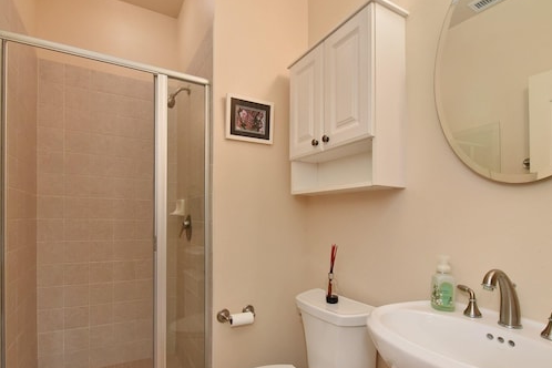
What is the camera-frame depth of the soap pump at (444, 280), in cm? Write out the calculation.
Edges: (443, 255), (442, 311)
Real span across the line of sight ≈ 19.3 cm
Span in pixels = √((443 − 442)² + (311 − 255)²) = 56 px
Focal length ≈ 290 px
Depth = focal length × real span ÷ span in pixels = 290 × 19.3 ÷ 56 = 99.9 cm
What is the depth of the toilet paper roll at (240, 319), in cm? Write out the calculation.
Edges: (230, 320), (254, 317)
Real span across the line of sight ≈ 12.9 cm
Span in pixels = √((254 − 230)² + (320 − 317)²) = 24 px
Depth = focal length × real span ÷ span in pixels = 290 × 12.9 ÷ 24 = 155.9 cm
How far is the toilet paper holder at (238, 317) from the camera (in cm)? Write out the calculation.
Edges: (216, 320), (255, 313)
Real span across the line of sight ≈ 20.8 cm
Span in pixels = √((255 − 216)² + (320 − 313)²) = 40 px
Depth = focal length × real span ÷ span in pixels = 290 × 20.8 ÷ 40 = 150.8 cm
